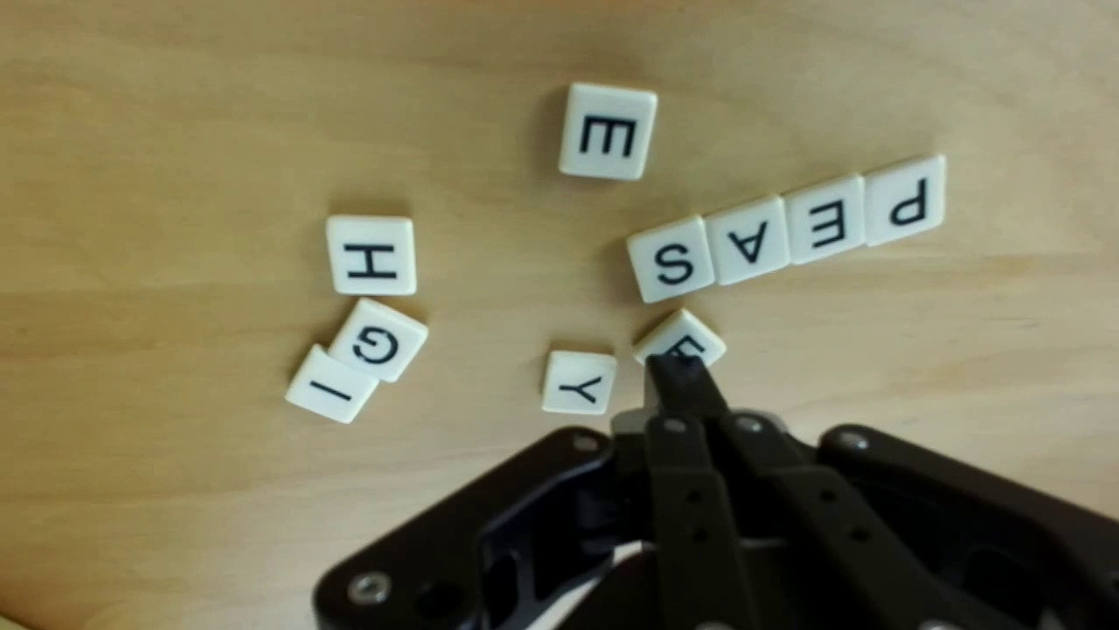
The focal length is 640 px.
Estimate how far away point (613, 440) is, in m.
0.124
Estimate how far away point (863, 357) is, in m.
0.185
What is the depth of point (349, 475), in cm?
19.2
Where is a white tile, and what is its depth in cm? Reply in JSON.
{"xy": [608, 123], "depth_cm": 13.5}
